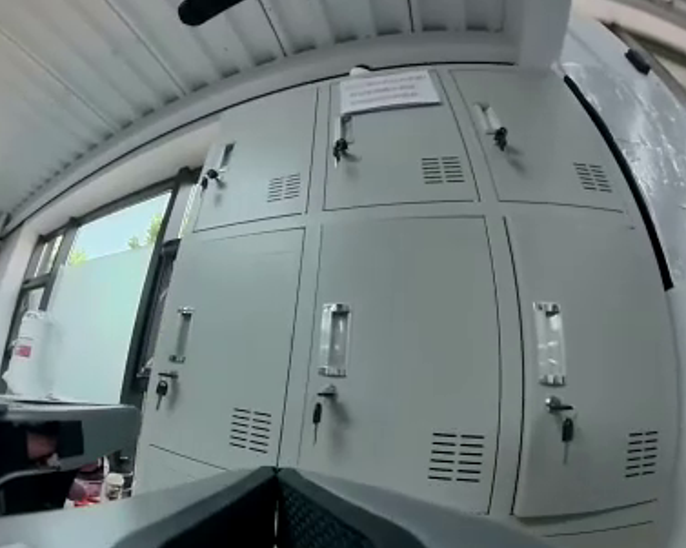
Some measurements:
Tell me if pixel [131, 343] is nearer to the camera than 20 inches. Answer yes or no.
no

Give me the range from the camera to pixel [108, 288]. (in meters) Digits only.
1.567

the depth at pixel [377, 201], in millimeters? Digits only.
472

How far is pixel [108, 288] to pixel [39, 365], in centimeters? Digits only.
94.2

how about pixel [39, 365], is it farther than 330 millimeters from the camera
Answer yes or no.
yes

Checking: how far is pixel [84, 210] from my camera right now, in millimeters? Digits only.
2009

